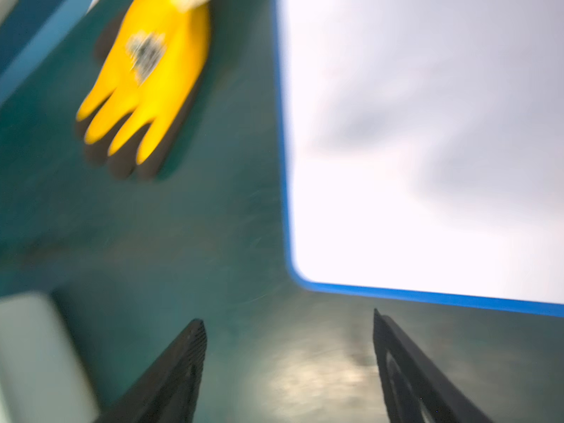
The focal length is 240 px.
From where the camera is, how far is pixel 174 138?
22.2 centimetres

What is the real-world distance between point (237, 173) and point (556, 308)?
8.37 inches

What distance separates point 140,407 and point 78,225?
1.066 feet

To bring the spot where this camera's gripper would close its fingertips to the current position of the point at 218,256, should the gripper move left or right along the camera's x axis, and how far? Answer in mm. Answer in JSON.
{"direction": "left", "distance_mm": 58}

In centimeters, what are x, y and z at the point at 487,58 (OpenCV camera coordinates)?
(11.7, -8.1, 13.0)

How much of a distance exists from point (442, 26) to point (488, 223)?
0.112 metres

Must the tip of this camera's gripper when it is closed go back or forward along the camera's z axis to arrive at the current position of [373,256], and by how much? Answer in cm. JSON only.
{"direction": "forward", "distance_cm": 6.3}

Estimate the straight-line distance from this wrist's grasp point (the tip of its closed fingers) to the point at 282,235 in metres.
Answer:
0.095

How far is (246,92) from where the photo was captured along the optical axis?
0.194 metres

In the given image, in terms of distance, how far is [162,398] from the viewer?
68 mm

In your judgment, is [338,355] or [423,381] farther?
[338,355]

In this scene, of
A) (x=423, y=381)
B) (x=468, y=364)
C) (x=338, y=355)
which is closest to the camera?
(x=423, y=381)

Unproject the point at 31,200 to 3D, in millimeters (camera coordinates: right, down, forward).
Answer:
(-358, -15, 341)

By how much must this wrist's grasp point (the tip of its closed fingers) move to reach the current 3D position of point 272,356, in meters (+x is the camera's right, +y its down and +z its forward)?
(-0.008, 0.062, 0.099)

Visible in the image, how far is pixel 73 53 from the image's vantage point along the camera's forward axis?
289 mm

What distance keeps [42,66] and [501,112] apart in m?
0.508

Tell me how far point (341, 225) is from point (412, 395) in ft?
0.340

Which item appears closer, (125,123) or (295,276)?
(295,276)

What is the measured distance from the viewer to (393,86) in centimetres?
15.0

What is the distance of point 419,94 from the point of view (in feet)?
0.474

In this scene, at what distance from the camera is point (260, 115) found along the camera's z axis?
0.622 ft

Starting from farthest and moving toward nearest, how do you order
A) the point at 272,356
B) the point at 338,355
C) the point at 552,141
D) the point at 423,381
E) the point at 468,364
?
1. the point at 272,356
2. the point at 338,355
3. the point at 468,364
4. the point at 552,141
5. the point at 423,381

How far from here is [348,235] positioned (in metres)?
0.167

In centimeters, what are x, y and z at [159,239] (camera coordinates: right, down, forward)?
(-12.4, 2.6, 24.2)

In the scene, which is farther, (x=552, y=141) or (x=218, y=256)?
(x=218, y=256)

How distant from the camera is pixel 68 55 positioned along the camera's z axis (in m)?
0.293

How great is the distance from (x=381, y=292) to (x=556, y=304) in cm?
8.5
